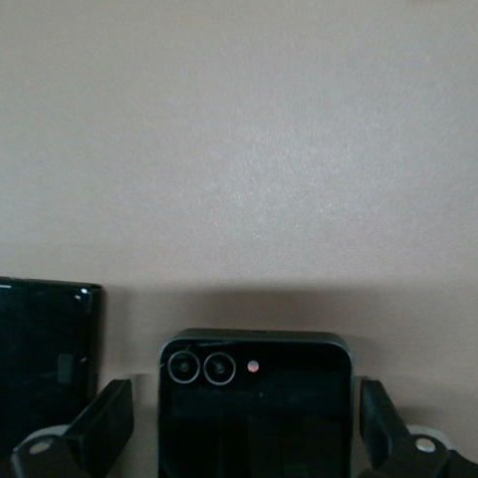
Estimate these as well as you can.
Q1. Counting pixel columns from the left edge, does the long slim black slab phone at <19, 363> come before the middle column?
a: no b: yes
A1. b

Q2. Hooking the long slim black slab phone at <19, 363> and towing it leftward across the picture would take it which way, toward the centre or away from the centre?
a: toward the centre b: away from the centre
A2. b

